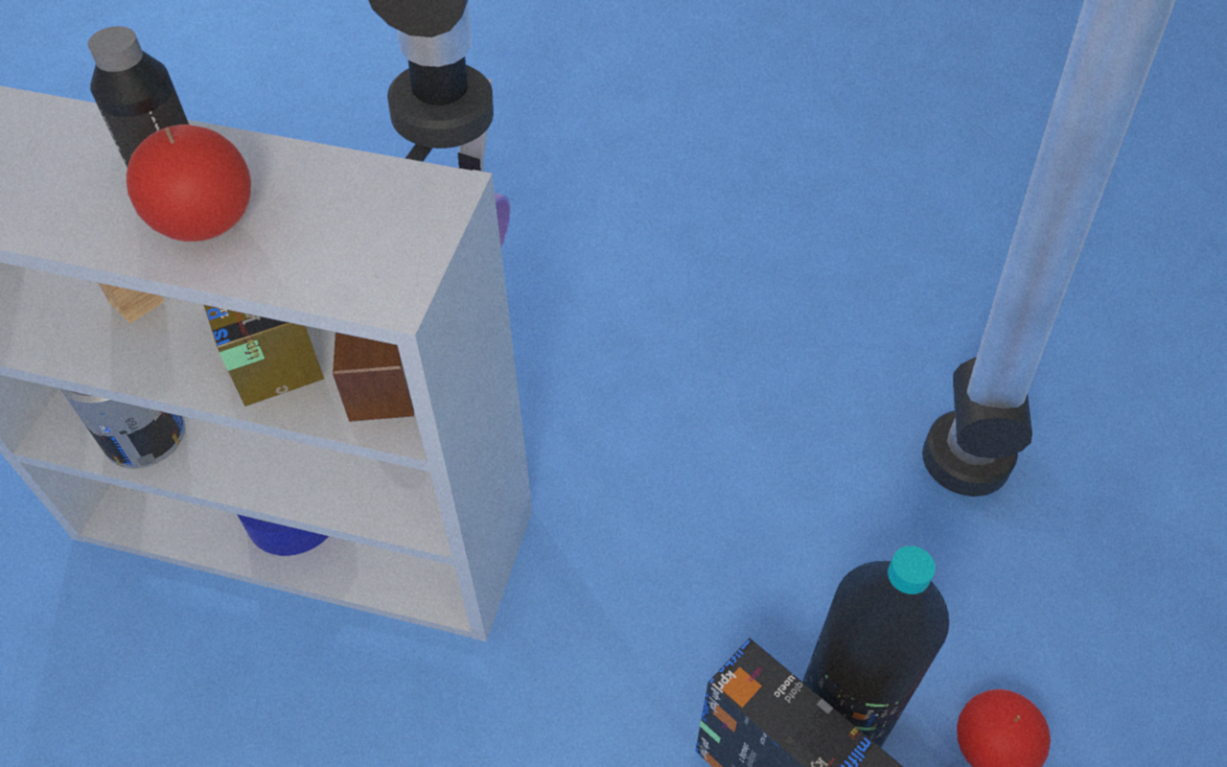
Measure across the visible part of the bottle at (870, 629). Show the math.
True span ≈ 8.3 cm
Endpoints: (830, 606), (930, 665)
Span in pixels = √((930 − 830)² + (665 − 606)²) = 116 px
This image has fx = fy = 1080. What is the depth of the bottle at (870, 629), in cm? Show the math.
Distance from the camera = focal length × true span ÷ span in pixels = 1080 × 8.3 ÷ 116 = 77.3 cm
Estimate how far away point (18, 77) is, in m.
1.586
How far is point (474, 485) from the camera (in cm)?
89.9
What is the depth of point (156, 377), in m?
0.855
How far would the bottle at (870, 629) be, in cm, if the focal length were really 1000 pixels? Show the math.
Distance from the camera = focal length × true span ÷ span in pixels = 1000 × 8.3 ÷ 116 = 71.6 cm
